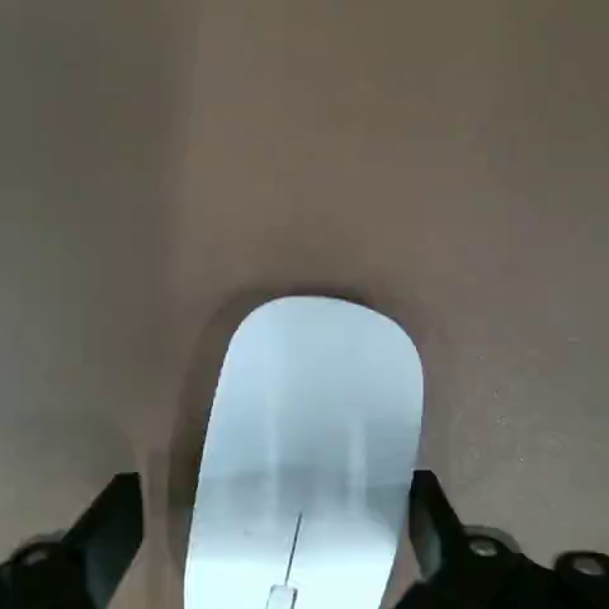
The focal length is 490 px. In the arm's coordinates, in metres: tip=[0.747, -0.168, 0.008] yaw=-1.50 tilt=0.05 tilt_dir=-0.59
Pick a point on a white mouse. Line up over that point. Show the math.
White mouse: pixel (314, 432)
Going straight down, the gripper lands at: (279, 478)
Offset right in the image ≈ 0.011 m
Offset up in the image ≈ 0.022 m
Image right, in the arm's axes = (cos(yaw), sin(yaw)) = (cos(-1.50), sin(-1.50)) = (0.071, -0.997)
Image up, in the arm's axes = (-sin(yaw), cos(yaw)) = (0.997, 0.071)
Move = offset right × image right + offset up × image up = 0.011 × (0.071, -0.997) + 0.022 × (0.997, 0.071) = (0.023, -0.009) m
New position = tip + move = (0.747, -0.168) + (0.023, -0.009) = (0.770, -0.177) m
Distance to move = √(0.023² + (-0.009)²) = 0.025 m
Lined up to begin with (within 0.02 m)? 0.025 ≥ 0.02, so no
